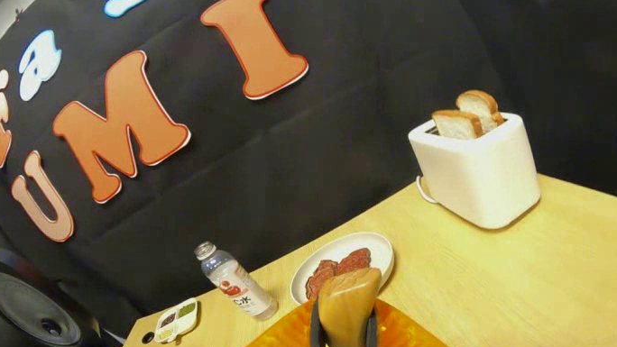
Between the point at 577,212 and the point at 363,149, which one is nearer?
the point at 577,212

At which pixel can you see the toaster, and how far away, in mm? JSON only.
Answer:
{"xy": [476, 169], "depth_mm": 318}

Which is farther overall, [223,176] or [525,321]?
[223,176]

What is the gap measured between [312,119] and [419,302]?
0.482m

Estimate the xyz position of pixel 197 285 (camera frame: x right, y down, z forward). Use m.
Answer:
(-0.330, 0.363, 0.734)

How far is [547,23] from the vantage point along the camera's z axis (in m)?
0.386

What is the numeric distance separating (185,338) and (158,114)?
59.7 centimetres

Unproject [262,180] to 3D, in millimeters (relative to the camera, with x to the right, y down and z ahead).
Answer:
(-108, 19, 675)

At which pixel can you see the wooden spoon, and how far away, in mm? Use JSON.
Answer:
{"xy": [348, 313], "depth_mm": 94}

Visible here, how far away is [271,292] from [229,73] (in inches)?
21.54

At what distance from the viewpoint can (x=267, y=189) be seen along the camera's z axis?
26.82 inches

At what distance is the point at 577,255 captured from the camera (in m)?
0.218

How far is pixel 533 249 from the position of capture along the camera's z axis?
0.281m

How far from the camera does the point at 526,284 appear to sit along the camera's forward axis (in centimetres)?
24.4

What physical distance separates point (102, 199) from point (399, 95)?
0.842 m

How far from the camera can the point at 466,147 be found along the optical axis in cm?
31.6

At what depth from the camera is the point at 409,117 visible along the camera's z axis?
2.165 feet

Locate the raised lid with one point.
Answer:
(31, 304)

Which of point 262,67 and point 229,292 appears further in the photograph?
point 262,67

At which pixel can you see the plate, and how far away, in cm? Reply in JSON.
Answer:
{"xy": [377, 251], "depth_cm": 47.9}

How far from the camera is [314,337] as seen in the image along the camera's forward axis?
89 millimetres
